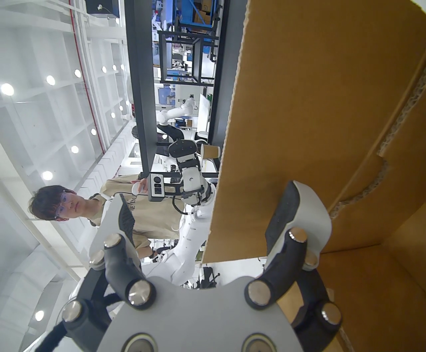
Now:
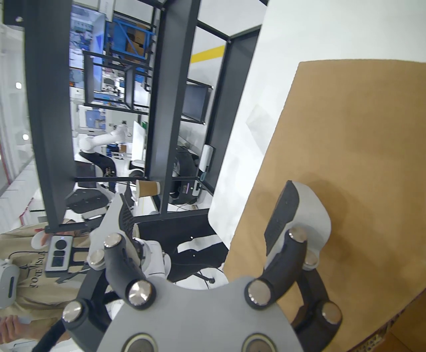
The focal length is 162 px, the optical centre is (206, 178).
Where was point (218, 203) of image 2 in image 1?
hidden
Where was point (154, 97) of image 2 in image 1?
[219, 67]
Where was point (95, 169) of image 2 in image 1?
[169, 139]
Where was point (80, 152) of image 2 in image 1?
[157, 125]
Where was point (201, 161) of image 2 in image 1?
hidden
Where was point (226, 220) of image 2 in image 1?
hidden
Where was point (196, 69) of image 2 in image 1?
hidden
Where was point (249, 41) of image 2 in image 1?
out of view
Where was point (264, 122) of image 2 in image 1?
hidden
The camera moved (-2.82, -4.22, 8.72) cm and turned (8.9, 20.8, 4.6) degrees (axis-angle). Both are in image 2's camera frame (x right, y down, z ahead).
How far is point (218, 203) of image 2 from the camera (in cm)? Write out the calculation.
Same point in image 1: hidden, so can't triangulate
Depth by eye: about 49.2 cm
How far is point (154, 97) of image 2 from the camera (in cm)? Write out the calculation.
Same point in image 1: (219, 67)
Lens distortion: too large to triangulate
Depth by eye: about 66.1 cm
